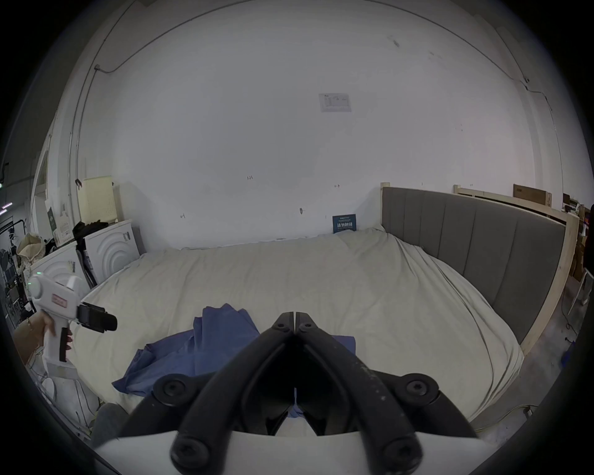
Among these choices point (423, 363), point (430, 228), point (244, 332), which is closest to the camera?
point (423, 363)

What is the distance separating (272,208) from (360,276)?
0.82 m

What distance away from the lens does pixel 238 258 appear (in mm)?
939

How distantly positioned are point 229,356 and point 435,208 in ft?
2.79

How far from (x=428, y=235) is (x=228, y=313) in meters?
0.83

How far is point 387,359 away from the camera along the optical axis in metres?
0.29

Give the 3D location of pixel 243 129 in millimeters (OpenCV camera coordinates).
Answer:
(-380, -771, 1074)

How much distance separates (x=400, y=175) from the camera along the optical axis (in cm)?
114.7

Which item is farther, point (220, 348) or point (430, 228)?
point (430, 228)

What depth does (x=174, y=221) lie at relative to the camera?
1.27m

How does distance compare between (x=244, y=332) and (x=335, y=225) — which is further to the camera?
(x=335, y=225)

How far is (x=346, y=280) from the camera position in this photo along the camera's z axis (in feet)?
1.97

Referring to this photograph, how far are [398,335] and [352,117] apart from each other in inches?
51.62

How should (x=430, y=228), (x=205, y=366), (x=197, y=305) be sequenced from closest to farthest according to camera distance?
(x=205, y=366)
(x=197, y=305)
(x=430, y=228)

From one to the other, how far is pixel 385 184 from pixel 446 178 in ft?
2.31

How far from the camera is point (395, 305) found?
17.18 inches

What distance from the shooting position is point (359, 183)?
1.18 meters

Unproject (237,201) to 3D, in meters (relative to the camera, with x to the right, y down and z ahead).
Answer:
(-0.433, -0.264, 1.224)

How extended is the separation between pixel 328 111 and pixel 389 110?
0.49 meters

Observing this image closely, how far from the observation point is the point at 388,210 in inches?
40.04

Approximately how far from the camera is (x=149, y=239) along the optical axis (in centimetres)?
132.3

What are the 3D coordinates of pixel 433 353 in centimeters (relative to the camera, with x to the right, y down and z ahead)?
(30.7, 26.1, 26.1)

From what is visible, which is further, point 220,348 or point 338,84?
point 338,84
